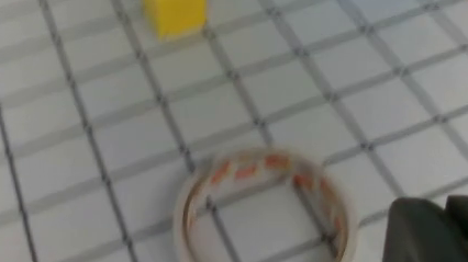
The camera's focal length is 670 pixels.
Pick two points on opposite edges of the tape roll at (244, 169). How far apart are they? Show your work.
Actual span ~ 9.4 cm
Edge pixels: (173, 225), (355, 248)
Span in pixels = sqrt((355 - 173)**2 + (248 - 225)**2) = 183 px
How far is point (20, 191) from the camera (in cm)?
40.0
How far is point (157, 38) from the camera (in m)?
0.478
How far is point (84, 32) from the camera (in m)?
0.488
